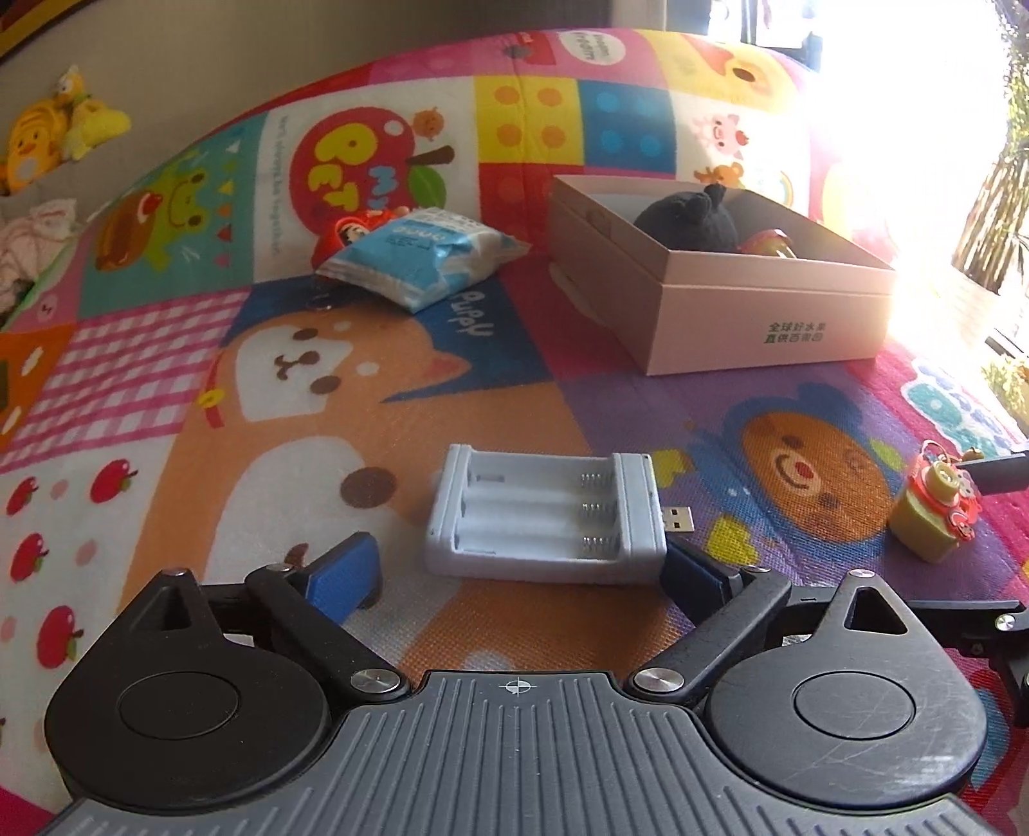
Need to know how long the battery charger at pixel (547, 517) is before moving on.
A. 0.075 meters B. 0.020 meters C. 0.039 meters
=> A
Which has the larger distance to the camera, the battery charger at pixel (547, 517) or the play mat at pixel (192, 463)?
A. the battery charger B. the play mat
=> B
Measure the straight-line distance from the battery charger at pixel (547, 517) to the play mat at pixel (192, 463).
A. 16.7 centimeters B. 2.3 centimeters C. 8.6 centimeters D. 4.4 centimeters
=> A
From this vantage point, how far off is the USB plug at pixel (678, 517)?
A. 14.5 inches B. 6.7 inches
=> B
